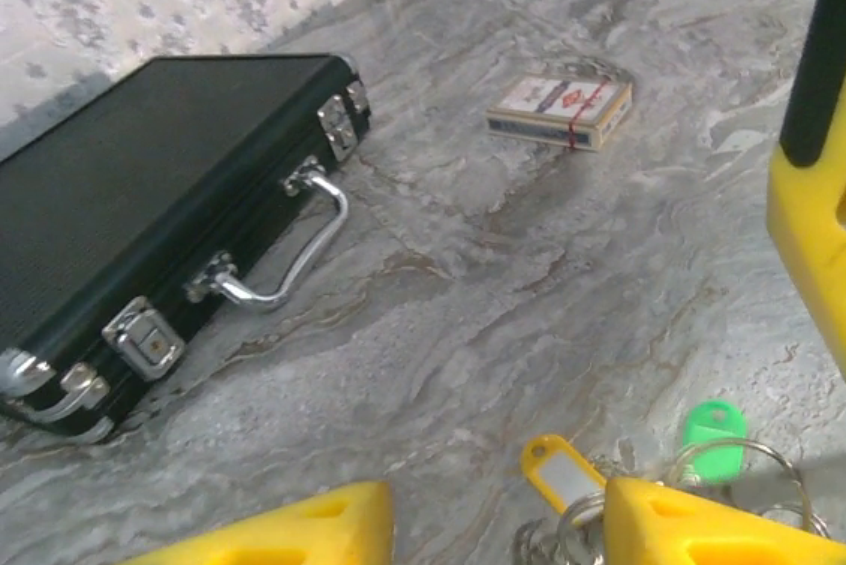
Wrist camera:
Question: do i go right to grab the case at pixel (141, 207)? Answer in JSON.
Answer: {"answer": false}

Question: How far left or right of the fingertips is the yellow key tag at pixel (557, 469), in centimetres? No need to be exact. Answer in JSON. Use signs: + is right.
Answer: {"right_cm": 3}

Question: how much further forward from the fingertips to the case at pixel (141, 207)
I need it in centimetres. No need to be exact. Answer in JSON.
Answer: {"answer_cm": 24}

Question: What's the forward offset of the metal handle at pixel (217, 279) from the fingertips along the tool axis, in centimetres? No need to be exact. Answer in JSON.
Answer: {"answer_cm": 22}

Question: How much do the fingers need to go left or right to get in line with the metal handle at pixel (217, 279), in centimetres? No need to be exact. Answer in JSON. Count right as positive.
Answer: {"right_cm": -15}

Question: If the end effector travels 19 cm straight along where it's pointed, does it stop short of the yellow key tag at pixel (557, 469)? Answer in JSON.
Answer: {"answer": false}

